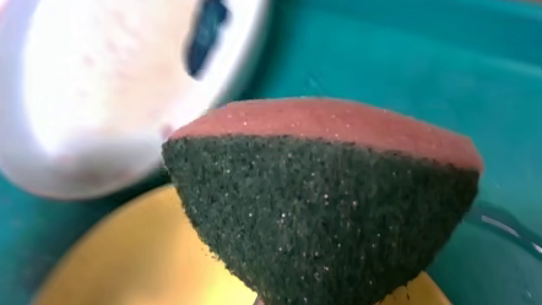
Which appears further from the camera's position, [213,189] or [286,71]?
[286,71]

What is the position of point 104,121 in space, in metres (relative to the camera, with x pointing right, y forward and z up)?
(-0.083, 0.208, 0.015)

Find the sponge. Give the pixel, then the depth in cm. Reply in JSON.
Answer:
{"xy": [324, 202], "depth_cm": 6.4}

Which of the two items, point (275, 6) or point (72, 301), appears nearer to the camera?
point (72, 301)

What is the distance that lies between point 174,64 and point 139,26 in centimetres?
4.0

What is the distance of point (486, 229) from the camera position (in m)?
0.121

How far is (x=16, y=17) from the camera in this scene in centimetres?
25.6

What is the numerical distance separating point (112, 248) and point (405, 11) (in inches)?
5.99

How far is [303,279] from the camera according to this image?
0.218 ft

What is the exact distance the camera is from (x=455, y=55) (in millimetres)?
148

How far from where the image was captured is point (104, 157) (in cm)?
19.9

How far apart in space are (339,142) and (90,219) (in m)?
0.167

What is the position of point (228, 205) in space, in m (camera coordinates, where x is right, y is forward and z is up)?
(-0.007, 0.070, -0.009)

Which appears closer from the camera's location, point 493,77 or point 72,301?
point 493,77

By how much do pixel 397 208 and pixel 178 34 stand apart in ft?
0.546

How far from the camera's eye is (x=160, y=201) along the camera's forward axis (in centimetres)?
15.9

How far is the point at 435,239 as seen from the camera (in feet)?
0.218

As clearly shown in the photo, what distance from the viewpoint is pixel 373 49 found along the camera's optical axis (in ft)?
0.538
